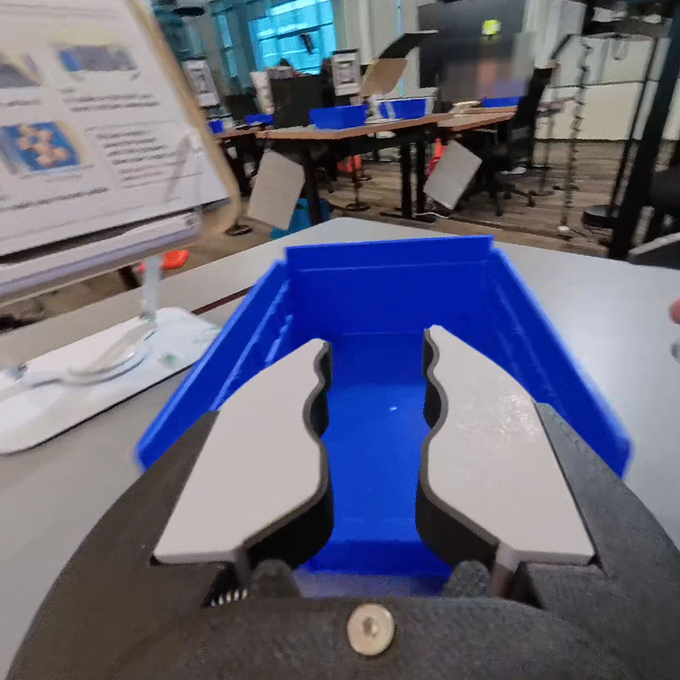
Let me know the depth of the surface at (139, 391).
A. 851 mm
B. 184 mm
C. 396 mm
C. 396 mm
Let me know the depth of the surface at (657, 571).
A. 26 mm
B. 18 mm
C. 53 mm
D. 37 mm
C. 53 mm
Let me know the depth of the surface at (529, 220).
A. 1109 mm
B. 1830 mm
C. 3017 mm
C. 3017 mm
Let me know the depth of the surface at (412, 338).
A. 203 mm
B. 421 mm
B. 421 mm
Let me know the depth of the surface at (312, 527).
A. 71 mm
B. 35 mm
A. 71 mm
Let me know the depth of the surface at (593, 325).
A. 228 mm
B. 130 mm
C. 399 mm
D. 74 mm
C. 399 mm
